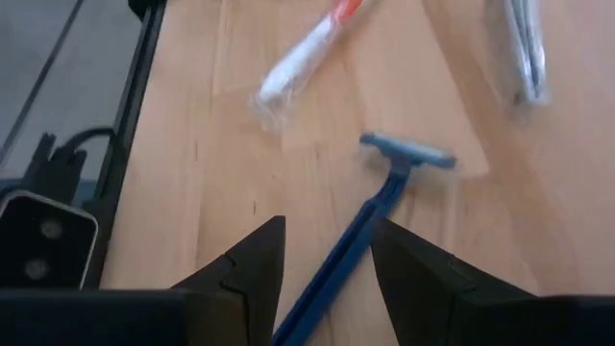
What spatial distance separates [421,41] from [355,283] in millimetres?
134

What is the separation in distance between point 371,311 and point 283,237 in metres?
0.052

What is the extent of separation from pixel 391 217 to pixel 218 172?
3.68 inches

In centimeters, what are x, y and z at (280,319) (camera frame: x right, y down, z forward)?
(-1.0, 5.8, 12.5)

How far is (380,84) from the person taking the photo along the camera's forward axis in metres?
0.166

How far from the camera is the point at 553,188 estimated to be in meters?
0.119

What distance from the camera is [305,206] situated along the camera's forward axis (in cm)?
14.6

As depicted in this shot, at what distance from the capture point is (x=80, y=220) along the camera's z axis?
154 mm

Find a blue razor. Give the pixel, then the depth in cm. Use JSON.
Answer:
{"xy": [374, 208], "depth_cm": 13.3}

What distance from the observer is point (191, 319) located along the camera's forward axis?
0.037 m

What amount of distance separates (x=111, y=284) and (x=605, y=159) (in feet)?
0.735

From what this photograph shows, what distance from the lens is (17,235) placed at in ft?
0.428

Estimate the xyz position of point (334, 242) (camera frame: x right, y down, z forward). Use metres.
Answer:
(0.013, 0.029, 0.134)

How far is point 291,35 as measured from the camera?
206mm

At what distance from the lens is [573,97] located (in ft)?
0.438

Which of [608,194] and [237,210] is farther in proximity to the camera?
[237,210]

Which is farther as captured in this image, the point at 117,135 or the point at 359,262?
the point at 117,135

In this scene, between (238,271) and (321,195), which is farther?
(321,195)
